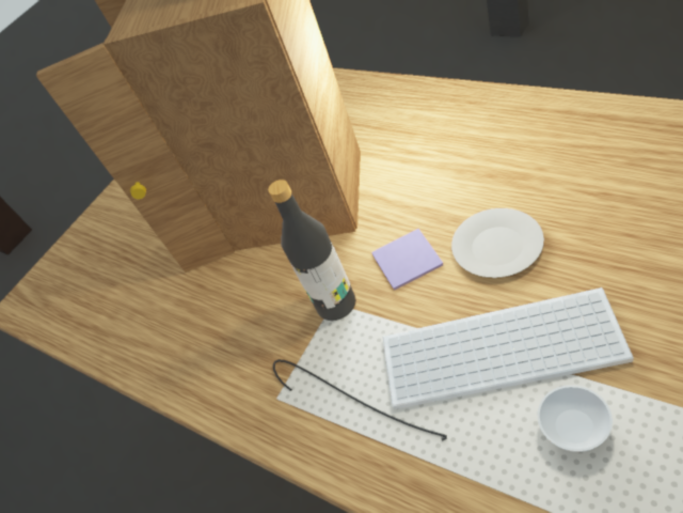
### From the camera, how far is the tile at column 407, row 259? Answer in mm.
1166 millimetres

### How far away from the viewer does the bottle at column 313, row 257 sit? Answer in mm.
1001 millimetres

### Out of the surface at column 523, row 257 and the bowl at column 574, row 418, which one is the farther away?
The surface at column 523, row 257

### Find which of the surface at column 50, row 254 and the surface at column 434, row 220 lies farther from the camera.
The surface at column 50, row 254

